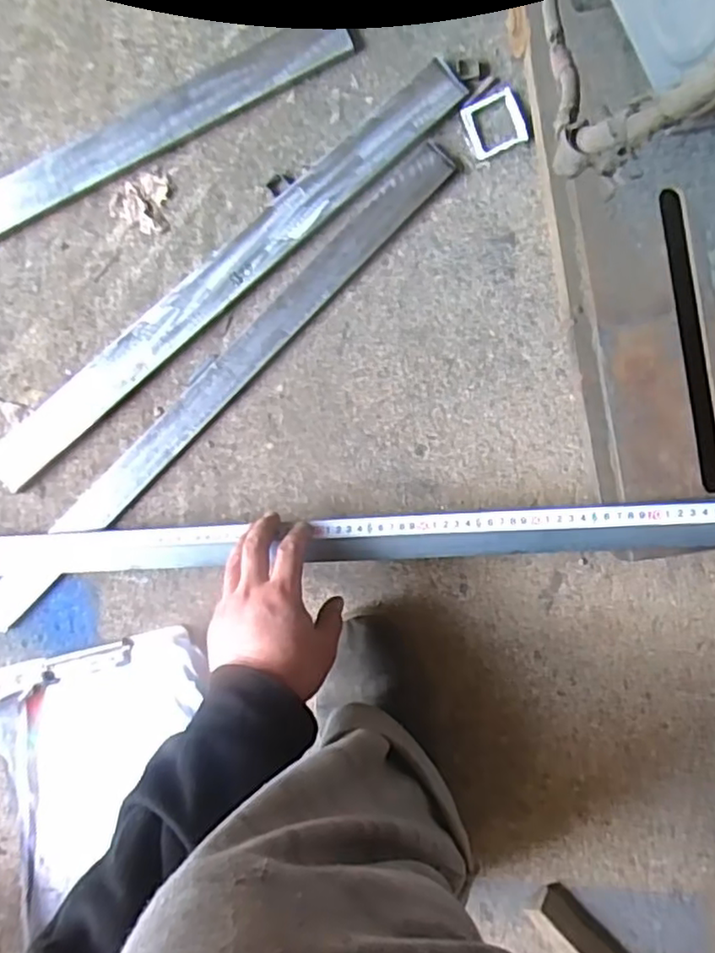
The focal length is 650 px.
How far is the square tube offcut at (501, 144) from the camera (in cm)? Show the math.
Endpoints: (465, 136), (523, 109)
True size ≈ 6.1 cm
Size in the image = sqrt((523 - 465)^2 + (136 - 109)^2) = 64 px
Depth = focal length * true size / size in the image = 650 * 6.1 / 64 = 62.0 cm
